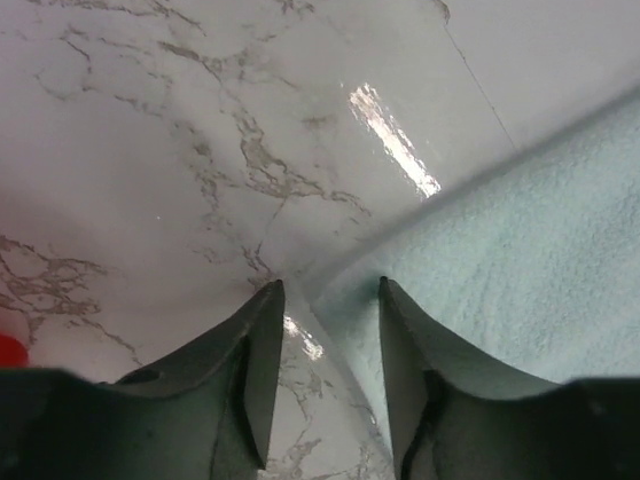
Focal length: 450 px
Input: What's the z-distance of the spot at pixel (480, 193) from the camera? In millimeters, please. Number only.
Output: 159
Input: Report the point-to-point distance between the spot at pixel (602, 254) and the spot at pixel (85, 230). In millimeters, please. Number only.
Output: 191
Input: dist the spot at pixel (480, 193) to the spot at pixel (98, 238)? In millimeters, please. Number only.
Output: 127
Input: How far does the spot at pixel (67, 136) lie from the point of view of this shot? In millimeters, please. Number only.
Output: 126
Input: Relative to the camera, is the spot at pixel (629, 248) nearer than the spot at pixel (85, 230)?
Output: No
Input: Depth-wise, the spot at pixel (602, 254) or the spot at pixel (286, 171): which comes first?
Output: spot at pixel (286, 171)
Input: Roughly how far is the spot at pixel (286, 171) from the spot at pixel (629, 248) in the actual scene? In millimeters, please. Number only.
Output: 147
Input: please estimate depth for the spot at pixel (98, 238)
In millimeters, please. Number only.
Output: 137
